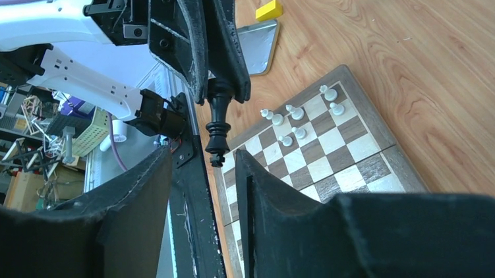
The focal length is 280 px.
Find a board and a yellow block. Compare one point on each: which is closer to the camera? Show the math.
Board: pixel (347, 159), depth ≈ 36.5 cm
Yellow block: pixel (268, 11), depth ≈ 57.9 cm
Compare the depths: 36.5 < 57.9
Answer: board
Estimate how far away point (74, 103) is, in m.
0.98
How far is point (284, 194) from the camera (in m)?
0.08
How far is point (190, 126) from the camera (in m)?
0.67
